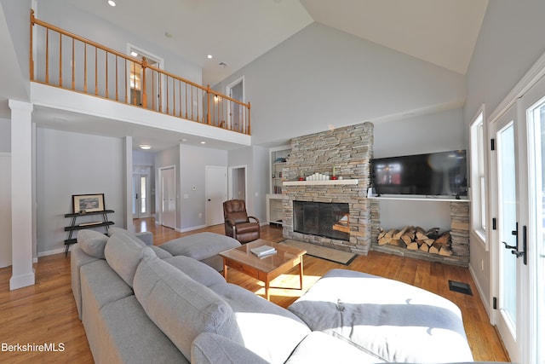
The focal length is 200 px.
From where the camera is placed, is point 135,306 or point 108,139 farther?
point 108,139

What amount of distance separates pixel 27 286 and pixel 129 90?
3821 millimetres

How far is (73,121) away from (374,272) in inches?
217

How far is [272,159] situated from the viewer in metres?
6.39

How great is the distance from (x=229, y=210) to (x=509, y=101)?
14.2 ft

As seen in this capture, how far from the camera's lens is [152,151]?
6.68 meters

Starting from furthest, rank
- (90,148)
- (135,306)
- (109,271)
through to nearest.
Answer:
(90,148), (109,271), (135,306)

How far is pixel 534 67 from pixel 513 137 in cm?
57

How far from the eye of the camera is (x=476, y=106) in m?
2.38

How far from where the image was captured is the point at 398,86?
3.44 meters

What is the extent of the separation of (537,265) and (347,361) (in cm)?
133

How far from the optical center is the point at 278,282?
271 centimetres

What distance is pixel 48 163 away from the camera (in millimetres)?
3877

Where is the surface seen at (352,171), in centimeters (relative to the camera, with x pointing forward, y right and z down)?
(390, 155, -20)

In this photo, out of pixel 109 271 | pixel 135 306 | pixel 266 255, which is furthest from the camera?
pixel 266 255

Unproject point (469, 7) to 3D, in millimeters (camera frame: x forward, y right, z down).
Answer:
(2029, 1992, -1764)

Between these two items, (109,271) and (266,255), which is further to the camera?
(266,255)

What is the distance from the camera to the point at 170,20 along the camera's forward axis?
4.47m

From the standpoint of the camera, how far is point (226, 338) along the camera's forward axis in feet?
2.46

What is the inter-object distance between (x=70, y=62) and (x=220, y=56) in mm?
3313

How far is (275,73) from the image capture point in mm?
5363

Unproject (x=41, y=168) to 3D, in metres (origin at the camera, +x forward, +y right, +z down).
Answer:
(3.79, -4.36, -0.26)

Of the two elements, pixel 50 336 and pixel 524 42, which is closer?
pixel 524 42
